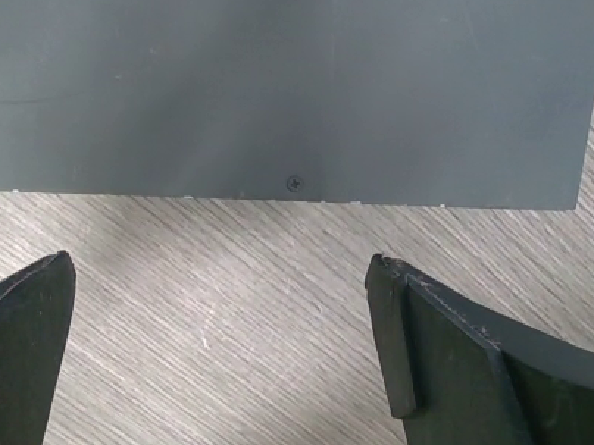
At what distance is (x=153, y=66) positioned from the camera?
0.171 metres

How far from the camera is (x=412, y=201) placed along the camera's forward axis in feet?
0.645

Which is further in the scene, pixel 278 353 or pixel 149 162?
pixel 278 353

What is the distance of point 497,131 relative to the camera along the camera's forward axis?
0.197 metres

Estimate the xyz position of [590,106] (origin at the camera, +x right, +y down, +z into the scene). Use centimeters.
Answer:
(9.8, -3.9, 20.2)

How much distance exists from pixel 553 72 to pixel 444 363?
129mm

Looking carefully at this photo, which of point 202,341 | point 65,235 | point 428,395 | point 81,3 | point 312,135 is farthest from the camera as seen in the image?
point 202,341

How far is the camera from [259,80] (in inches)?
7.01

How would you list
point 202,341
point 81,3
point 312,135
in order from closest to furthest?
point 81,3
point 312,135
point 202,341

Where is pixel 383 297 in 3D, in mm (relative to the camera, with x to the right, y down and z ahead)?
(22, 19, 152)

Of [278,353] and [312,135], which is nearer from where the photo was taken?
[312,135]

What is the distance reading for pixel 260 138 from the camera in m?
0.182

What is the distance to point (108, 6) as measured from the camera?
0.164 meters

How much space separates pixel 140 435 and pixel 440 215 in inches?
6.23

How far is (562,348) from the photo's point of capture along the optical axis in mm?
93

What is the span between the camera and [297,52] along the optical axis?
179mm

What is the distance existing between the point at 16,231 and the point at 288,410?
13.8 centimetres

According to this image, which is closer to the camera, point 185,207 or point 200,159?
point 200,159

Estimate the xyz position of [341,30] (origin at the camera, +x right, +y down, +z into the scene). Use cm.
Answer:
(1.4, -6.0, 18.0)

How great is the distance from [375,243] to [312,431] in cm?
8.9

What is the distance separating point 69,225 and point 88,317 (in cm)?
3.9

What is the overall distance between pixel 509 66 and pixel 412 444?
126 millimetres

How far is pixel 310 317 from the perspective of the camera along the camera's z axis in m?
0.247
